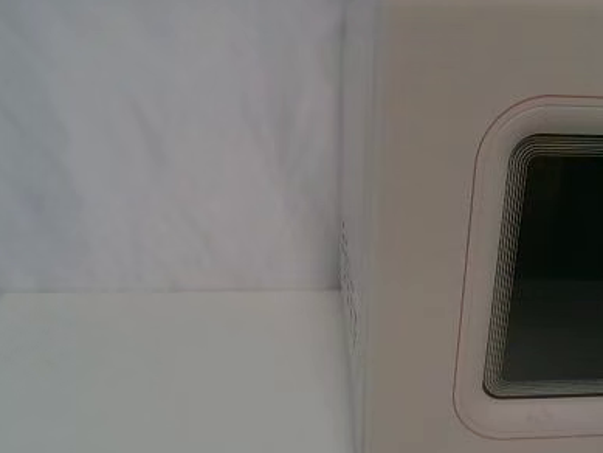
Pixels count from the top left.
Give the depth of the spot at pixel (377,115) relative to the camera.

About 0.234 m.

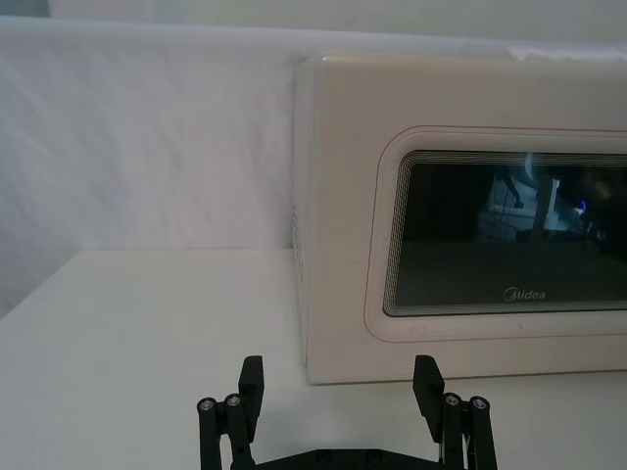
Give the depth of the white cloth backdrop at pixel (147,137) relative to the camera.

About 0.499 m.

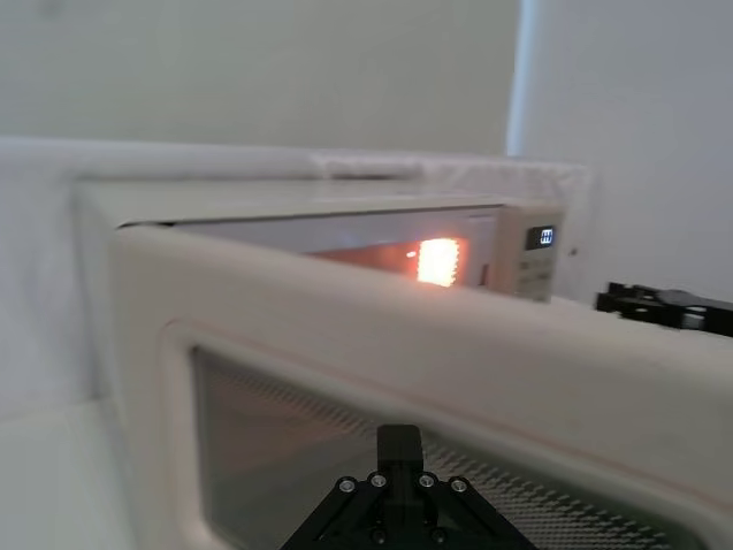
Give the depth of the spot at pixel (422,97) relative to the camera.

About 0.903 m.

